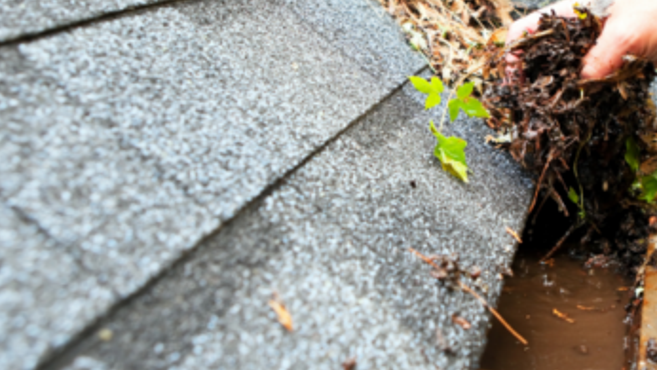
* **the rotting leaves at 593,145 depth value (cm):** 56.9
